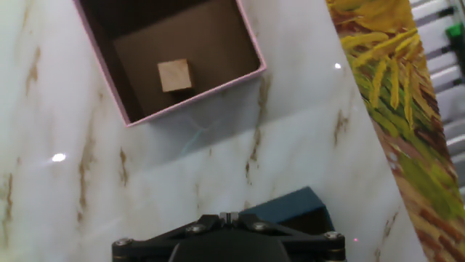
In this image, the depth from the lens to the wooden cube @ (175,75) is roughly 342 mm.
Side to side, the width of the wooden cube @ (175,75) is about 32 mm.
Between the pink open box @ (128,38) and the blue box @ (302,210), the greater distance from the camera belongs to the pink open box.
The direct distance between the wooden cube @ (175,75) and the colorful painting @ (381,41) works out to 232 mm.
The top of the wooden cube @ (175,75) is 33 mm above the table.
